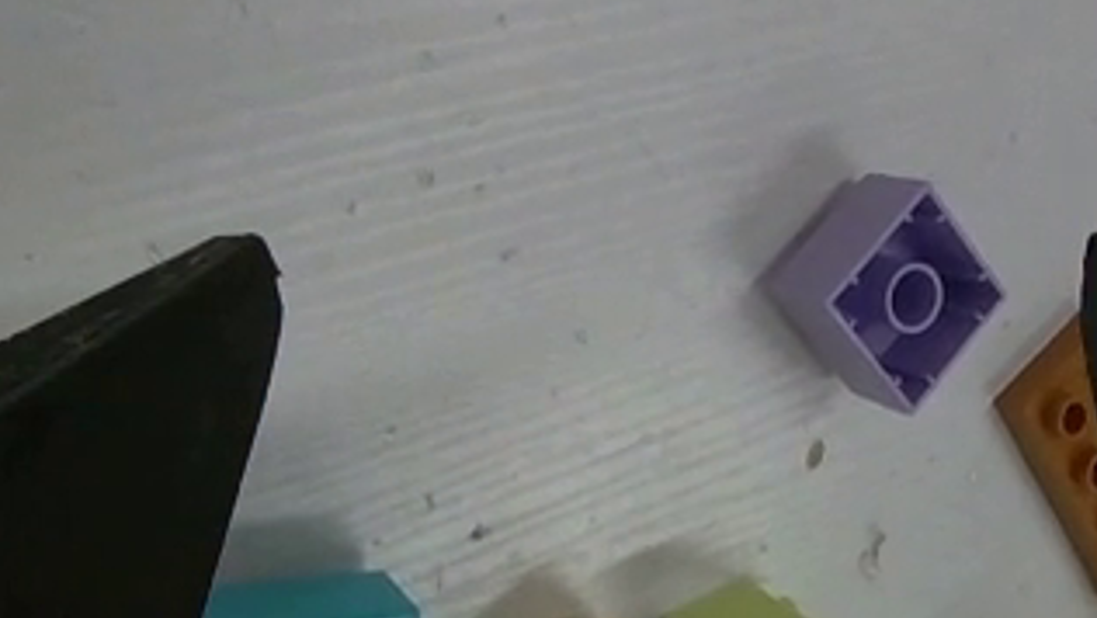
Suppose the fingers open to 2.8 inches. Is the square purple brick near [886, 286] too wide to slip between them? (yes/no)
Answer: No.
left or right: which way should the square purple brick near [886, 286] move to be centred horizontally in the shot?
Answer: Left.
